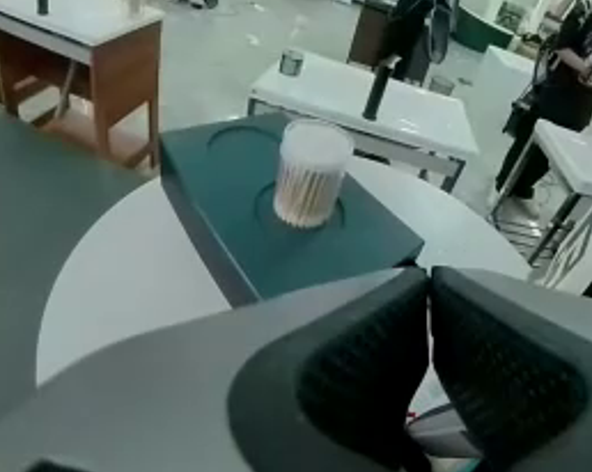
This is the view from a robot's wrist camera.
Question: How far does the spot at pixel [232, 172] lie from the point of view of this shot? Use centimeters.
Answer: 36cm.

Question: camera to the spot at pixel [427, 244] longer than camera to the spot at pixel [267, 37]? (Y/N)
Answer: N.

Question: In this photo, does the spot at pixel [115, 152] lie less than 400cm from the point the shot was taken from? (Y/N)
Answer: Y.

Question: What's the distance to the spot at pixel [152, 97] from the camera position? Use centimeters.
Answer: 170cm.

